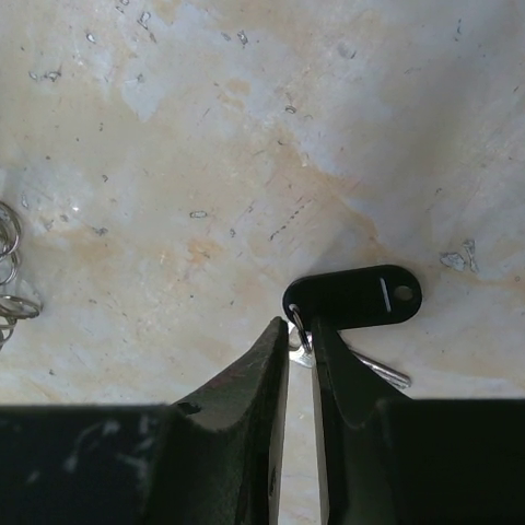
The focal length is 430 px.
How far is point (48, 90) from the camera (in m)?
0.134
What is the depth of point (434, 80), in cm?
11.0
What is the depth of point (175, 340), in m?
0.182
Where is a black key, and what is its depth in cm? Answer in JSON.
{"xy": [356, 299], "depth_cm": 14.6}
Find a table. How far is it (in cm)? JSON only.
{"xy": [455, 131], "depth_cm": 11.5}
